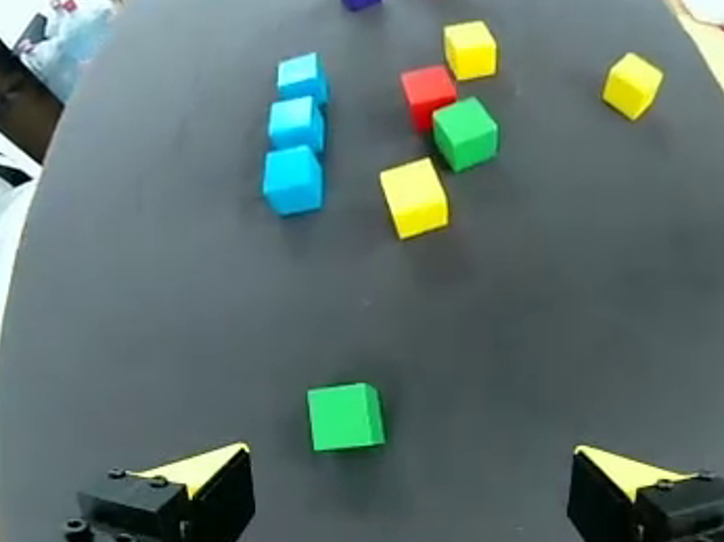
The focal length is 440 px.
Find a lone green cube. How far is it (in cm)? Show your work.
Pixel: (348, 417)
Opposite edges: (342, 386), (349, 448)
Size in the image = √((349 - 342)² + (448 - 386)²) = 62 px
Real size ≈ 3.1 cm
Distance = focal length × real size / size in the image = 440 × 3.1 / 62 = 22.0 cm
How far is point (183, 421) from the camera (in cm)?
24.8
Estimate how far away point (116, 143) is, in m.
0.340
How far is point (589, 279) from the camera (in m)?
0.244
